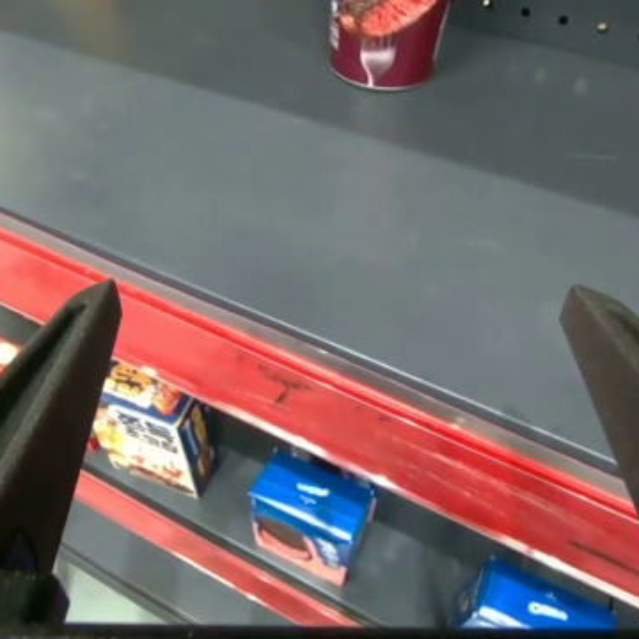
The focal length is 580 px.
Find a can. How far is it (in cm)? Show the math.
Location: (384, 29)
Edge pixels: (331, 45), (437, 45)
Size in pixels = 437 - 331 = 106 px
Real size ≈ 6.9 cm
Distance from the camera = focal length × real size / size in pixels = 580 × 6.9 / 106 = 37.8 cm
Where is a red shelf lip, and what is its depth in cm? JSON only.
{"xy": [542, 503], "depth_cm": 22.9}
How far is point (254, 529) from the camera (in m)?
0.513
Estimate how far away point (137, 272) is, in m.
0.276
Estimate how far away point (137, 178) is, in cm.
31.2
